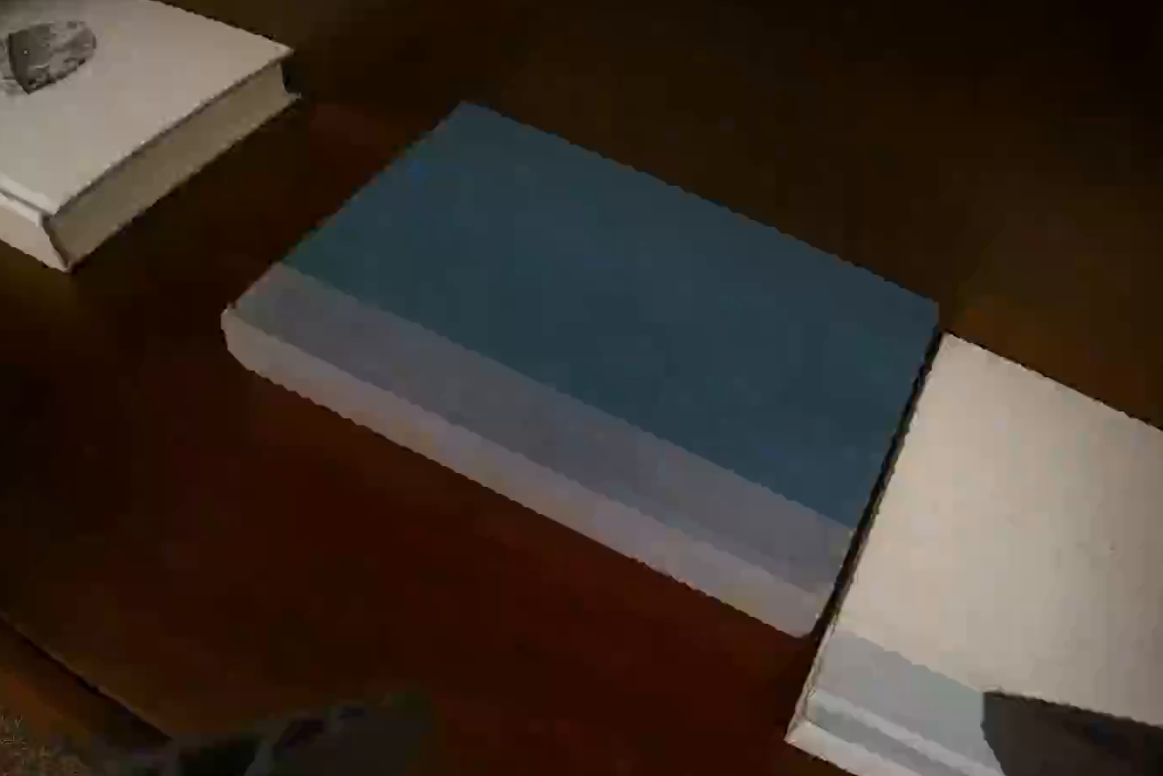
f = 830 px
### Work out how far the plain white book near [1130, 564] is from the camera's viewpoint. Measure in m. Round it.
I'd say 0.31 m.

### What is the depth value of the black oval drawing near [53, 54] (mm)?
I'd say 365 mm.

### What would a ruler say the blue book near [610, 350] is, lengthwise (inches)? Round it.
Approximately 9 in.

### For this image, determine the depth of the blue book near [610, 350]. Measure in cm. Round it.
31 cm or so.

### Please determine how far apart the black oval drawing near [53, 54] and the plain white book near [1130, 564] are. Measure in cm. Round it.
Just about 56 cm.

